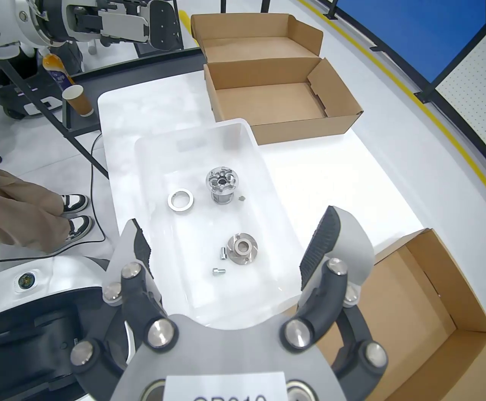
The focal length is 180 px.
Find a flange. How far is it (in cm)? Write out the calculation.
Location: (243, 249)
Edges: (227, 241), (255, 255)
Apparent size = sqrt((255 - 227)^2 + (255 - 241)^2) = 31 px
Physical size: about 5.6 cm
Distance from the camera = focal length * physical size / apparent size = 180 * 5.6 / 31 = 32.5 cm
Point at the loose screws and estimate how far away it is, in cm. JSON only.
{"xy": [220, 271], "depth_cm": 30.7}
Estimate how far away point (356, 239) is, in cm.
8.2
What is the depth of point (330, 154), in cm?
42.9
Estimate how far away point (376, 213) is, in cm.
37.1
